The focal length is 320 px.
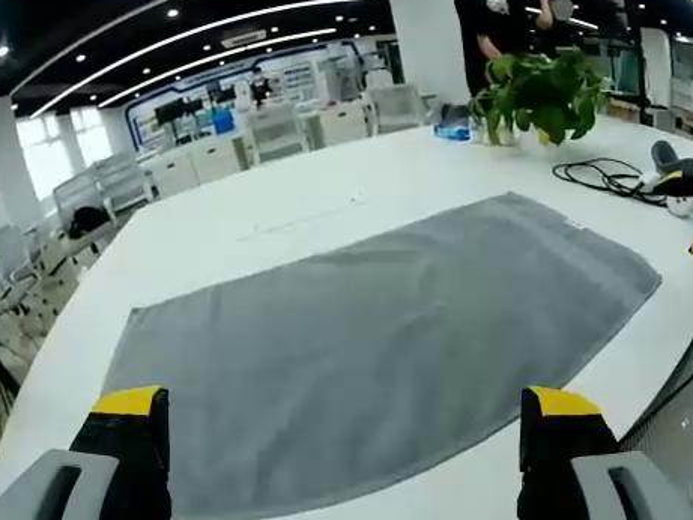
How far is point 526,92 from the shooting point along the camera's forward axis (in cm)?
59.9

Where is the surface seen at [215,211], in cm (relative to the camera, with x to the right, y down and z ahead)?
(-35.2, -12.8, 79.8)

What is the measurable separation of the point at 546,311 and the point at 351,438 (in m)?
0.24

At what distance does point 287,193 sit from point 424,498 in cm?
73.9

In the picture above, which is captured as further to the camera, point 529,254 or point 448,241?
point 448,241

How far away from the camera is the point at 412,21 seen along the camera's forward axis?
2.92 m

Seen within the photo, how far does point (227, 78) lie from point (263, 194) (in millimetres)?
6428

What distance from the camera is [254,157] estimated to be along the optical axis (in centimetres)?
269.9

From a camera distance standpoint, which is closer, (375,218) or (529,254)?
(529,254)

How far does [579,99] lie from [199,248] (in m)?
0.92

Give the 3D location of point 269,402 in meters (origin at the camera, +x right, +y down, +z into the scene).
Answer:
(-0.074, 0.136, 0.278)

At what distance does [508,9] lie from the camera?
114.2 centimetres

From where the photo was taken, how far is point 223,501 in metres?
0.19

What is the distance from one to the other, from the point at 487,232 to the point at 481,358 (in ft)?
0.80

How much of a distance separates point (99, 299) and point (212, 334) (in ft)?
1.21

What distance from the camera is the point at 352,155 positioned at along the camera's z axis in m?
1.00

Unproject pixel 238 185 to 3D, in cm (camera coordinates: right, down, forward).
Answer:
(-35.5, -23.9, 97.8)

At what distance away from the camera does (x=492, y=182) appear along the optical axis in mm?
612

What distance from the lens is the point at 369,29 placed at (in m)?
5.56

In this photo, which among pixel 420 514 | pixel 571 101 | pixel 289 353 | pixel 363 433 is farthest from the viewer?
pixel 571 101

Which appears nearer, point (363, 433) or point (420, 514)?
point (420, 514)

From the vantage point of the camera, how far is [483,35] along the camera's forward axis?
124.8 cm

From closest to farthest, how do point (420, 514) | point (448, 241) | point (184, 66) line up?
point (420, 514)
point (448, 241)
point (184, 66)
